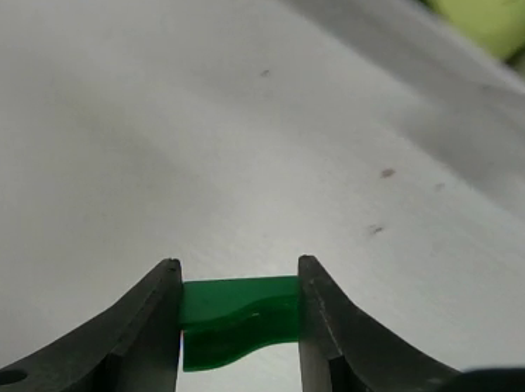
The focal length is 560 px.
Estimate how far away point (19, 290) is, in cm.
27.3
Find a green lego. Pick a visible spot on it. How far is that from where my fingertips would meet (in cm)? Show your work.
Where the fingertips would meet: at (240, 269), depth ~ 14.9 cm
Green lego: at (241, 318), depth ~ 14.2 cm
Forward = object depth - fingertip depth = 14.2 - 14.9 = -0.7 cm
Right of the fingertips ~ 0.0 cm
Down from the fingertips ~ 1.2 cm
Total distance = sqrt(forward**2 + right**2 + down**2) = sqrt((-0.7)**2 + 0.0**2 + 1.2**2) = 1.4 cm
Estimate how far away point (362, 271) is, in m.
0.263
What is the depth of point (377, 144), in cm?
24.7
